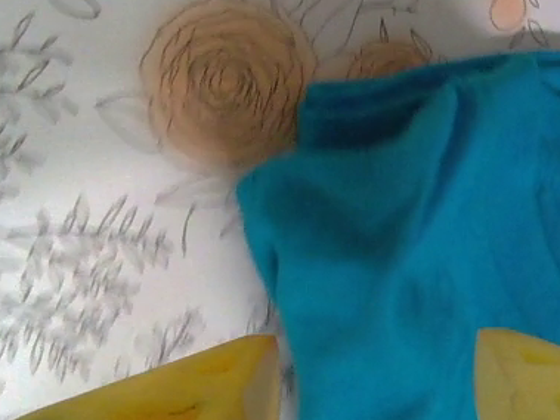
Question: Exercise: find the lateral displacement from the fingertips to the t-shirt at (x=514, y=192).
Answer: It's 3.6 cm right.

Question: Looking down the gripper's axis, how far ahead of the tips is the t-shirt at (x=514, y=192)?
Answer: 6.0 cm ahead.

